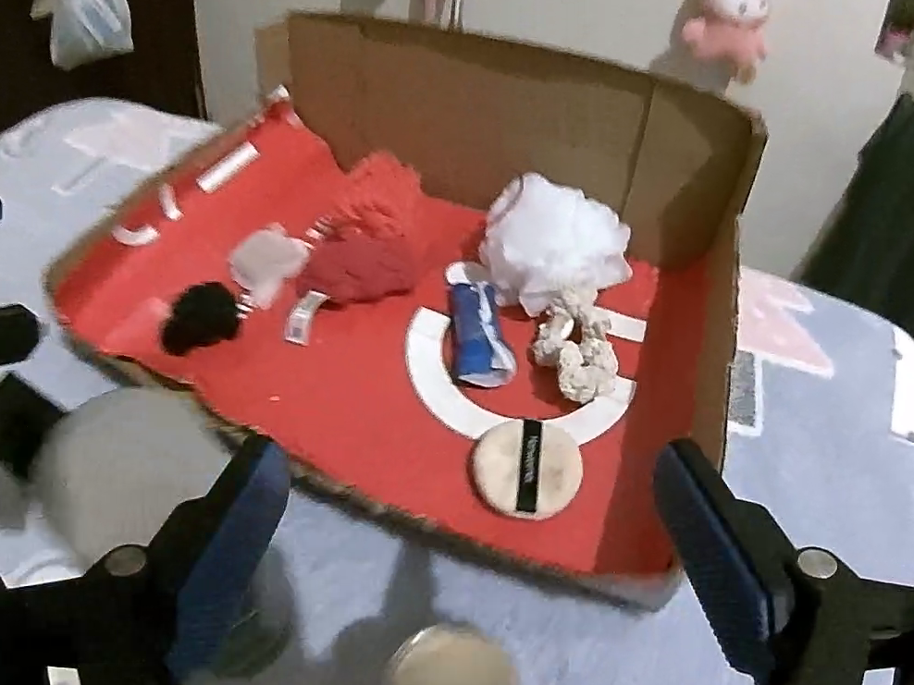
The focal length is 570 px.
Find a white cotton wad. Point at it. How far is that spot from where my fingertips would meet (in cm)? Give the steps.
Where the fingertips would meet: pixel (472, 451), depth ~ 12.9 cm
White cotton wad: pixel (546, 240), depth ~ 33.2 cm
Ahead = object depth - fingertip depth = 33.2 - 12.9 = 20.3 cm
Right of the fingertips ~ 4.5 cm
Down from the fingertips ~ -6.8 cm
Total distance = sqrt(ahead**2 + right**2 + down**2) = sqrt(20.3**2 + 4.5**2 + (-6.8)**2) = 21.9 cm
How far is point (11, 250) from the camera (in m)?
0.366
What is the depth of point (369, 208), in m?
0.363
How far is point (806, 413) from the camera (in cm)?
31.4
